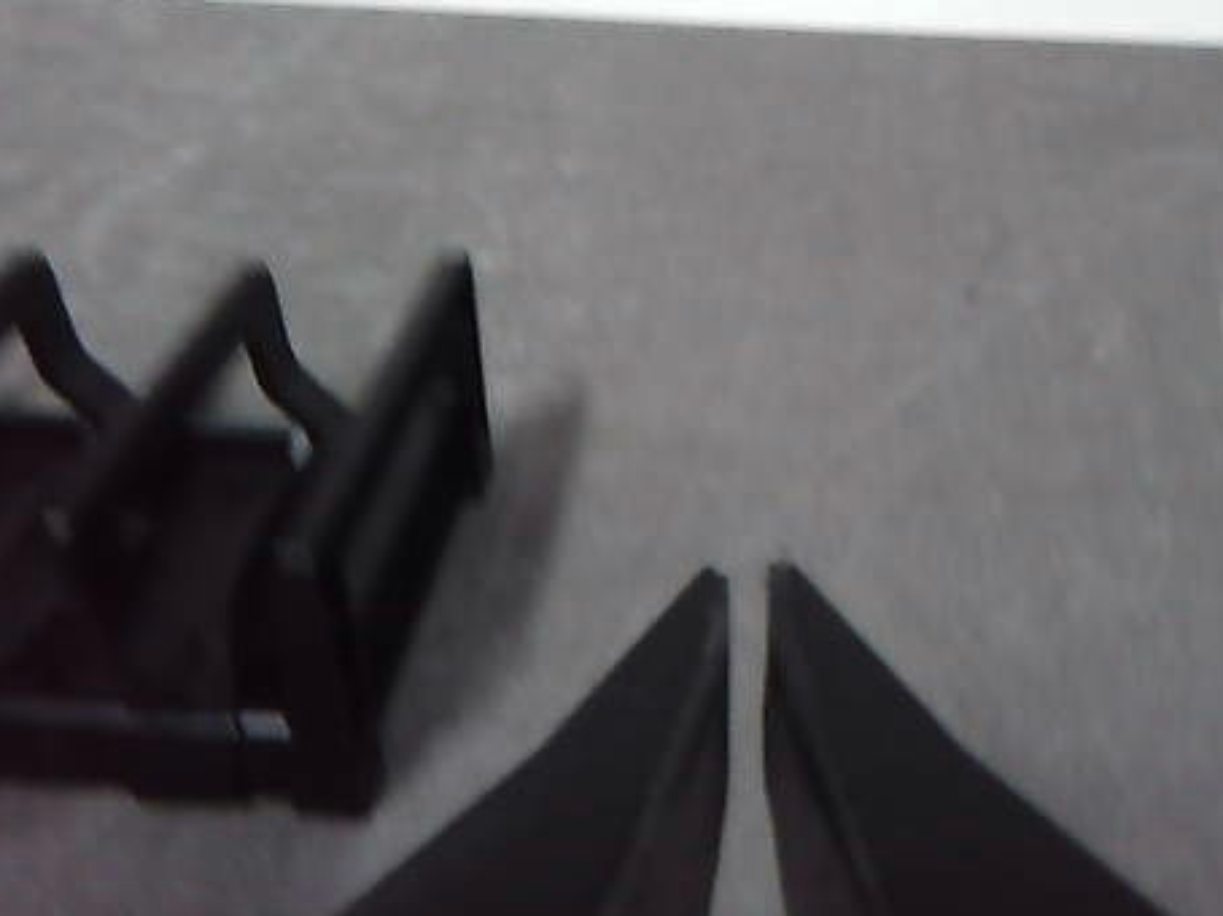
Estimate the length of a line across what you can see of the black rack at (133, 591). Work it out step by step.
Real size ≈ 9.7 cm
Opposite edges: (170, 796), (175, 352)
Size in the image = √((175 − 170)² + (796 − 352)²) = 444 px
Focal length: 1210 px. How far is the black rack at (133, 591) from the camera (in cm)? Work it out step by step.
Distance from the camera = focal length × real size ÷ size in the image = 1210 × 9.7 ÷ 444 = 26.4 cm
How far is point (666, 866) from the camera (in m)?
0.084
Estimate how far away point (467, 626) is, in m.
0.314
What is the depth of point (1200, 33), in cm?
70.8
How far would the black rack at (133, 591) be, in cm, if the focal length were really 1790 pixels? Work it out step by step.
Distance from the camera = focal length × real size ÷ size in the image = 1790 × 9.7 ÷ 444 = 39.1 cm
